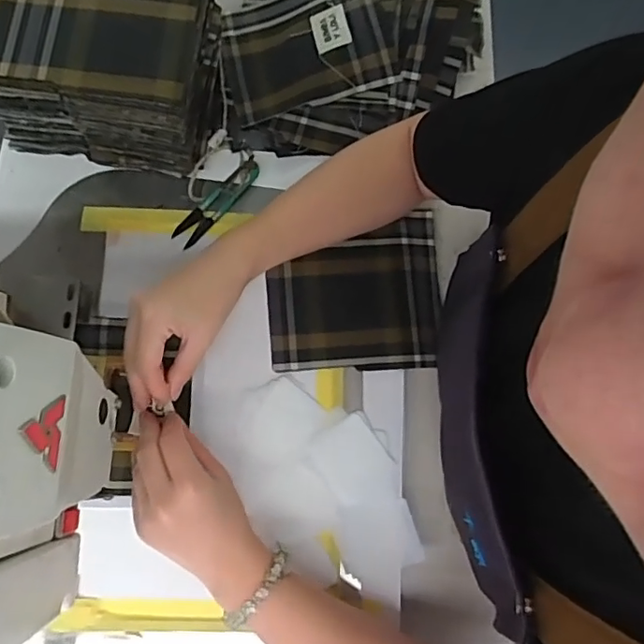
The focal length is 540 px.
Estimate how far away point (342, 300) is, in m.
0.496
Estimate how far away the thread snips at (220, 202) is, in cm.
51.6
